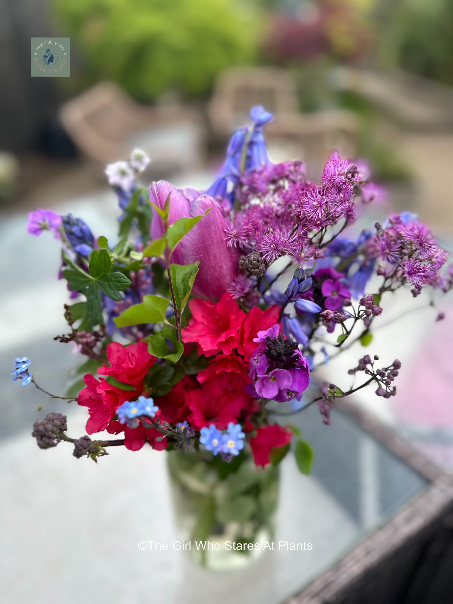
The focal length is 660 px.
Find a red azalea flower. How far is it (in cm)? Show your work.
Position in the image: (214, 324)
Edge pixels: (199, 351), (235, 300)
Span in pixels = √((235 - 199)² + (351 - 300)²) = 62 px
Physical span ≈ 4.1 cm
Depth = focal length × physical span / span in pixels = 660 × 4.1 / 62 = 43.6 cm
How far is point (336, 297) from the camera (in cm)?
45.6
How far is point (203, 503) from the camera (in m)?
0.586
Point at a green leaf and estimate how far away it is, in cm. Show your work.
Position in the image: (144, 312)
Edge pixels: (115, 322), (168, 304)
Span in pixels = √((168 - 115)² + (322 - 304)²) = 56 px
Physical span ≈ 3.5 cm
Depth = focal length × physical span / span in pixels = 660 × 3.5 / 56 = 41.2 cm
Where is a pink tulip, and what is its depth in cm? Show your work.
Position in the image: (197, 238)
Edge pixels: (164, 180), (225, 290)
Span in pixels = √((225 - 164)² + (290 - 180)²) = 126 px
Physical span ≈ 8.2 cm
Depth = focal length × physical span / span in pixels = 660 × 8.2 / 126 = 43.0 cm
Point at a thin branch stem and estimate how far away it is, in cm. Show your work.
Position in the image: (53, 396)
Edge pixels: (31, 380), (76, 400)
Span in pixels = √((76 - 31)² + (400 - 380)²) = 49 px
Physical span ≈ 3.3 cm
Depth = focal length × physical span / span in pixels = 660 × 3.3 / 49 = 44.4 cm
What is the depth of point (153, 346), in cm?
42.6
